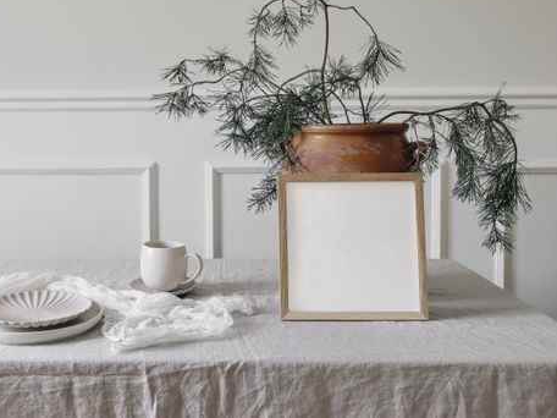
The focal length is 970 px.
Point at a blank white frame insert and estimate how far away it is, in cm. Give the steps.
Pixel: (352, 247)
Opposite edges: (304, 174), (400, 319)
Span in the image = √((400 − 304)² + (319 − 174)²) = 174 px
Physical span ≈ 31.9 cm
Depth = focal length × physical span / span in the image = 970 × 31.9 / 174 = 177.8 cm
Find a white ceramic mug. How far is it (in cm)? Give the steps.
Pixel: (166, 264)
Opposite edges: (141, 262), (203, 268)
Span in the image = √((203 − 141)² + (268 − 262)²) = 62 px
Physical span ≈ 12.3 cm
Depth = focal length × physical span / span in the image = 970 × 12.3 / 62 = 192.4 cm
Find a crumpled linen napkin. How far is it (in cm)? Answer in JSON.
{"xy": [116, 306], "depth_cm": 183.6}
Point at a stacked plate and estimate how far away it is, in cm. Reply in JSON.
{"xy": [33, 317], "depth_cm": 173.5}
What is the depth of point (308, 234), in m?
1.803
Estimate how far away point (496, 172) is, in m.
1.880
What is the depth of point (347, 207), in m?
1.797
